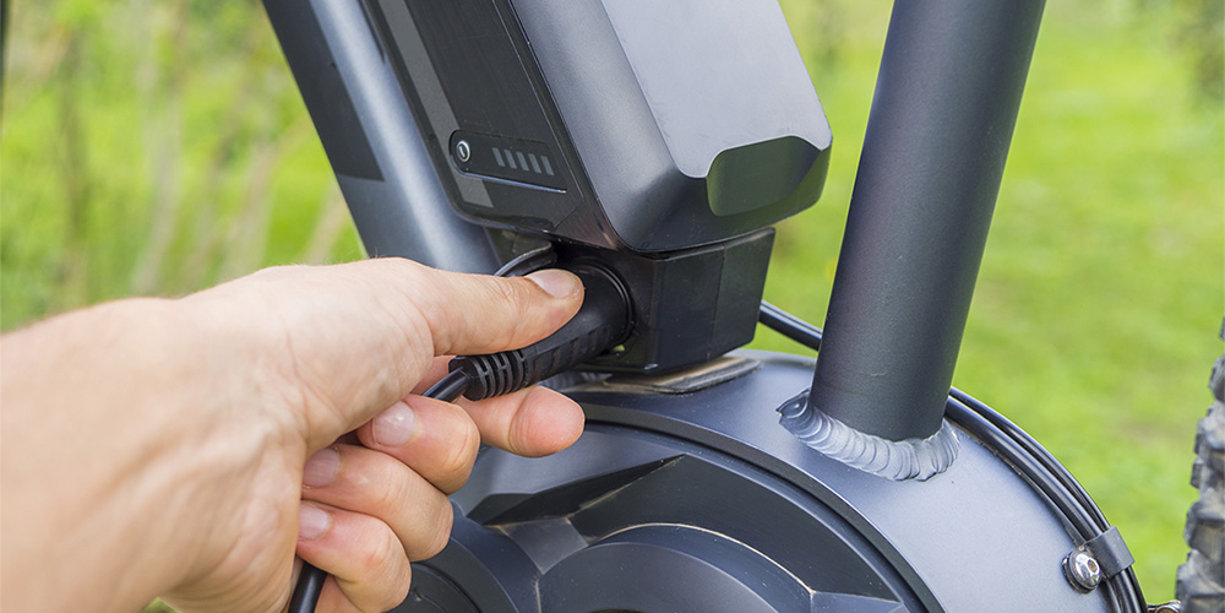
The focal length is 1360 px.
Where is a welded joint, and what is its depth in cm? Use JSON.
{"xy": [870, 444], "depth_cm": 40.9}
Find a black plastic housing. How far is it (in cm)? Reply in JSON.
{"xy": [684, 302], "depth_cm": 43.7}
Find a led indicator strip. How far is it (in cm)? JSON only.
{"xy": [506, 159], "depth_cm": 43.4}
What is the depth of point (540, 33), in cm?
40.2
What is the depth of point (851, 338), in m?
0.41
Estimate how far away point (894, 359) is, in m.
0.40
